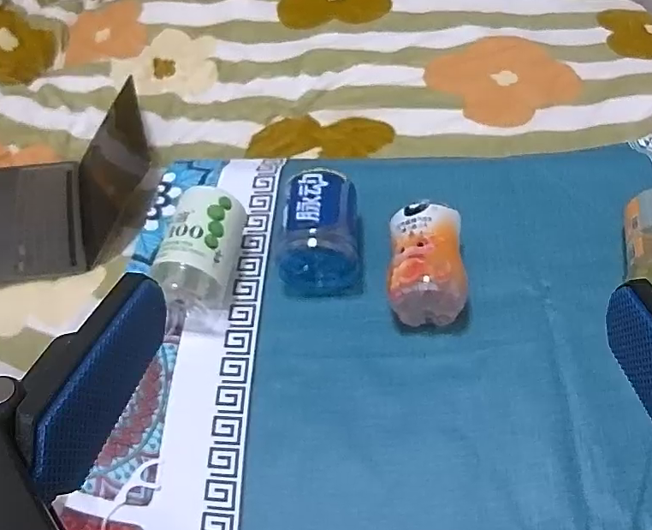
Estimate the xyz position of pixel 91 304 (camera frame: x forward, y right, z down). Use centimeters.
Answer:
(68.2, -32.2, 6.9)

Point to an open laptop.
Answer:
(60, 205)

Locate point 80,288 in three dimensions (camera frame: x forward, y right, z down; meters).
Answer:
(0.696, -0.347, 0.051)

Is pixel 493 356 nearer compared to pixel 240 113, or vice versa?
pixel 493 356

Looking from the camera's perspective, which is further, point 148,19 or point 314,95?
point 148,19

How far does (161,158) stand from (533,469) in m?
0.74

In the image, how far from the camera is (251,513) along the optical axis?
0.33 metres

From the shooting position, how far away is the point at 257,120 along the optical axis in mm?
890

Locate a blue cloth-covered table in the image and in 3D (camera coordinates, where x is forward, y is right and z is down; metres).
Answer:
[479,419], at (0.354, 0.103, 0.113)

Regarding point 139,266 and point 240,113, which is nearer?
point 139,266

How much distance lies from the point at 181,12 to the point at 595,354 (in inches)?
44.82

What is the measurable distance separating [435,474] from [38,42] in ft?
4.19

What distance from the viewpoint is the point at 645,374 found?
3.72 inches

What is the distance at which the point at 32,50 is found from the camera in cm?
106.0

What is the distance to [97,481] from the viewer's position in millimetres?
345

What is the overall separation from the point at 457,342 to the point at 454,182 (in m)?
0.17

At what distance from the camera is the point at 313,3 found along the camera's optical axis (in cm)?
108.4

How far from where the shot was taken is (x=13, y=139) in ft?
2.97

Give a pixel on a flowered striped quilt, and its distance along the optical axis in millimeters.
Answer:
(325, 59), 969 millimeters

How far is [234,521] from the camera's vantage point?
32.7 cm
